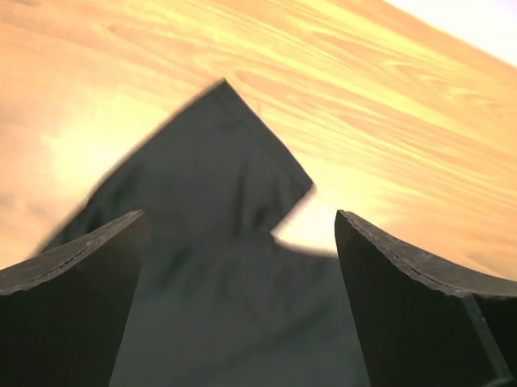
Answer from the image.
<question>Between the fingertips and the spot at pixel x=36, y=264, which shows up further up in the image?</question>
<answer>the fingertips</answer>
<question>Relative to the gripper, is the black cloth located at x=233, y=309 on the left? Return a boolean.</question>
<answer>true</answer>
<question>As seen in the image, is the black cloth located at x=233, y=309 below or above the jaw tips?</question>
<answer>below</answer>
